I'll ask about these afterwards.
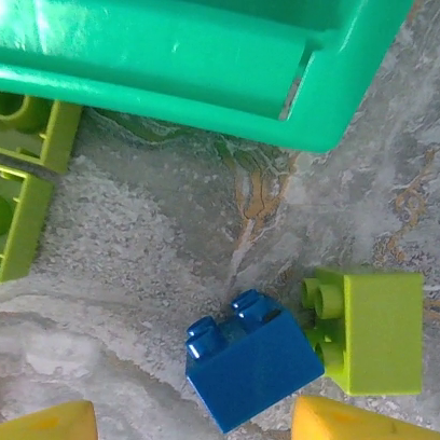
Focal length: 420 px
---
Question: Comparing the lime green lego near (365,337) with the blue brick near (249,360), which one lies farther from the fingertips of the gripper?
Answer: lime green lego

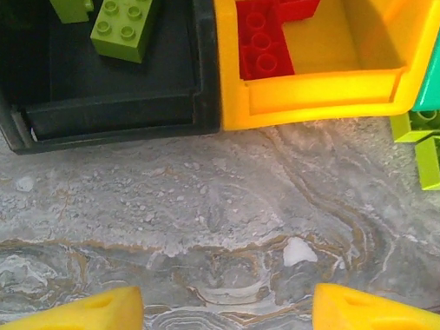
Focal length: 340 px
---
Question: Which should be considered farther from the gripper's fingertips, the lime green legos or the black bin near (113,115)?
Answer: lime green legos

